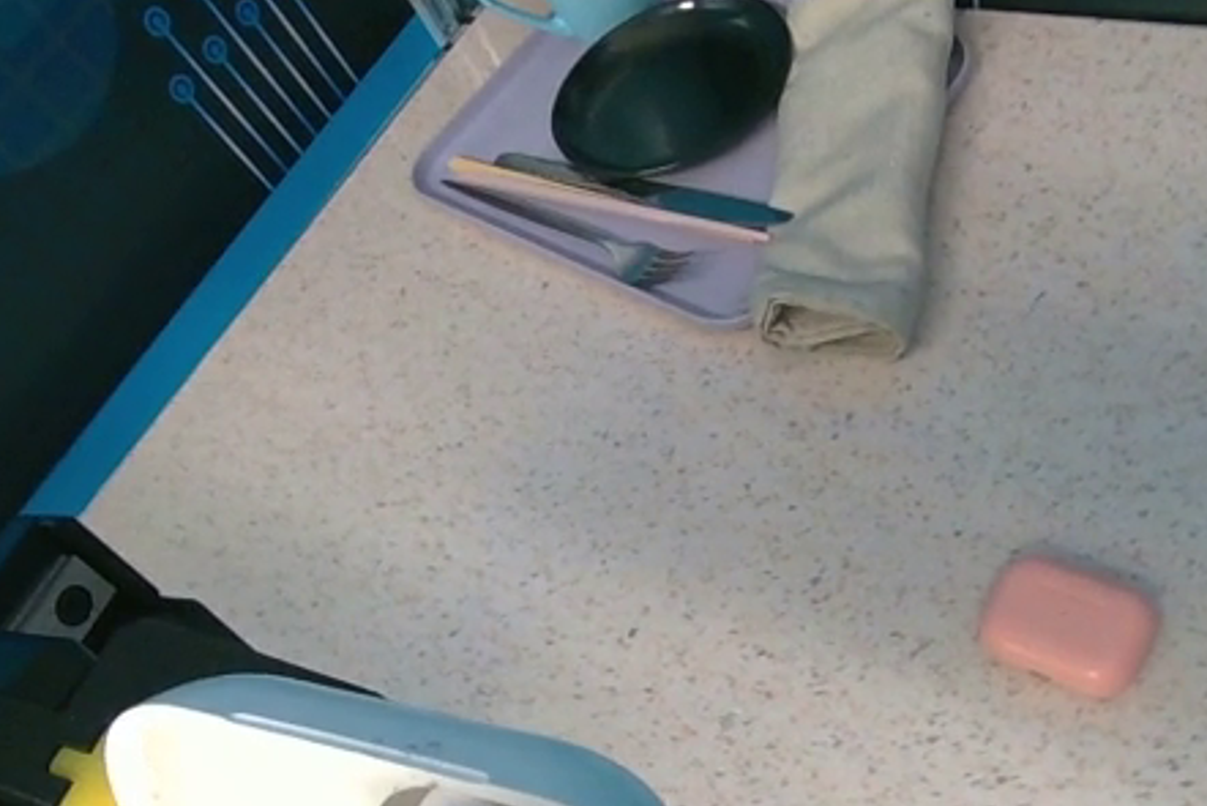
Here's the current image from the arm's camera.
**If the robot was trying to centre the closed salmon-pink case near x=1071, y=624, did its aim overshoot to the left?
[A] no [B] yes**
[B]

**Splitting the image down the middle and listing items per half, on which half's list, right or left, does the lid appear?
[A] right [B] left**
[B]

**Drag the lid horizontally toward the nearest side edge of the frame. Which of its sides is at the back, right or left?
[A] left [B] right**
[B]

